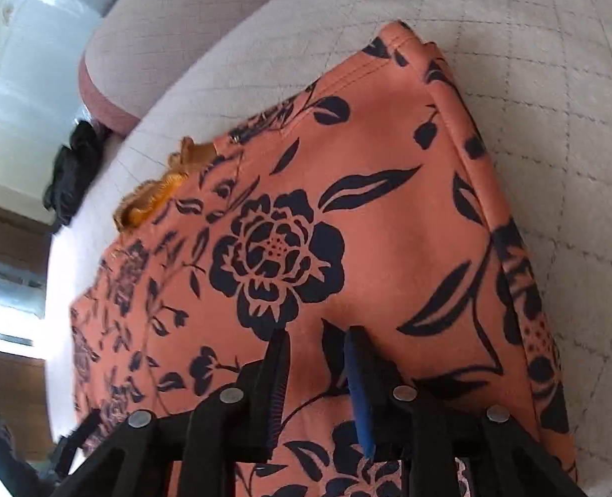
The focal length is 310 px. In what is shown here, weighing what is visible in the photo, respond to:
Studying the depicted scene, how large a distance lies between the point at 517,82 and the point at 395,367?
0.15 meters

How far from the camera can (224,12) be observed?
37.5 cm

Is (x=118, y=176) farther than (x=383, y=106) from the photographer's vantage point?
Yes

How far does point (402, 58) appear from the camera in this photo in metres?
0.13

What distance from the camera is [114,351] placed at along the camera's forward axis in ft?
0.76

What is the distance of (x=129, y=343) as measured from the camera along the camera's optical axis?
214 mm

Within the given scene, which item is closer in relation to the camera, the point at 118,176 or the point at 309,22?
the point at 309,22

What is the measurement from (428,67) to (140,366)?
0.862 feet

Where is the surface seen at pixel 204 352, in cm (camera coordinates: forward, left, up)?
(15.5, 5.6, -5.6)

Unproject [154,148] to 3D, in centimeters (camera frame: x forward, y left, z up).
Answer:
(36.6, 20.5, 13.6)

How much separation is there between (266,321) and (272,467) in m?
0.07

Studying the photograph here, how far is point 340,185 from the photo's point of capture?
13.1 centimetres

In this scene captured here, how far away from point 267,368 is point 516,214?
0.370ft

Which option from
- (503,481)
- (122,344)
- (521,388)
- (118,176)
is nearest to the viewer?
(503,481)

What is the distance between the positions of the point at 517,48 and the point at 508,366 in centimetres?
16.8

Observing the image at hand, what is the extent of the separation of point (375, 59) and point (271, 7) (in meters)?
0.30

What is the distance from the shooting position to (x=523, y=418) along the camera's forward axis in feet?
0.20

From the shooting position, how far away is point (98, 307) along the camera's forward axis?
0.29 meters

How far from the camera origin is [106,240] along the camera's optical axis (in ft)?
1.29

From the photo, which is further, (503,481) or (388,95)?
(388,95)

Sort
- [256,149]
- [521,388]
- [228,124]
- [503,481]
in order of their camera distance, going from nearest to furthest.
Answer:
[503,481]
[521,388]
[256,149]
[228,124]

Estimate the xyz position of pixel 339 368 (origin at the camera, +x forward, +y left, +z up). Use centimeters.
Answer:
(11.0, -1.3, -4.5)

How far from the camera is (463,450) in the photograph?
0.196 feet
